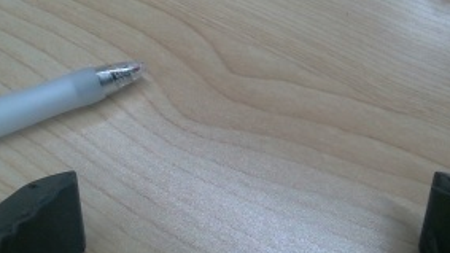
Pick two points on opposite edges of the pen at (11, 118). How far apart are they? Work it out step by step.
Physical size ~ 1.2 cm
Edges: (3, 95), (16, 131)
Size in pixels = sqrt((16 - 3)**2 + (131 - 95)**2) = 38 px
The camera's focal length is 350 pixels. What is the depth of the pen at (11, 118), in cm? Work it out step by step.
Depth = focal length * physical size / size in pixels = 350 * 1.2 / 38 = 11.1 cm
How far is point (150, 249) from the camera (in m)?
0.096
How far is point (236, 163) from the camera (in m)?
0.108
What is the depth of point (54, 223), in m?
0.073
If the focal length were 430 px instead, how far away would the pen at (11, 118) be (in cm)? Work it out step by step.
Depth = focal length * physical size / size in pixels = 430 * 1.2 / 38 = 13.6 cm
